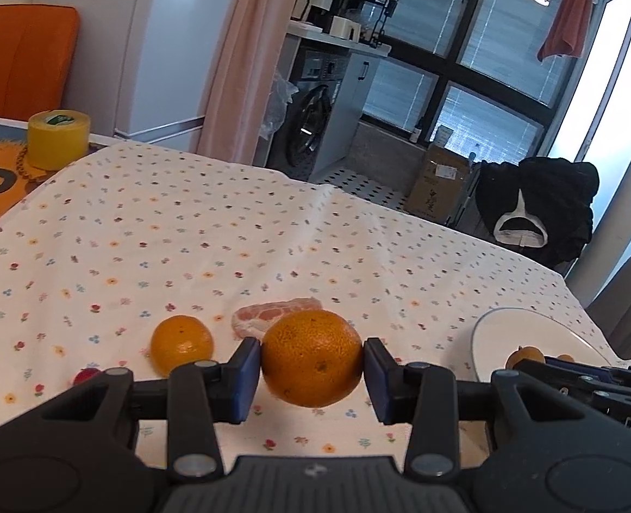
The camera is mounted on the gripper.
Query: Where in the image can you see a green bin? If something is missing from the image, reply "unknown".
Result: unknown
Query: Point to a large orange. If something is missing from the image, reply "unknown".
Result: (311,358)
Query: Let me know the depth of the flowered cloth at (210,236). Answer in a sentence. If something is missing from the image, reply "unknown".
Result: The image puts the flowered cloth at (210,236) at a depth of 14.5 inches.
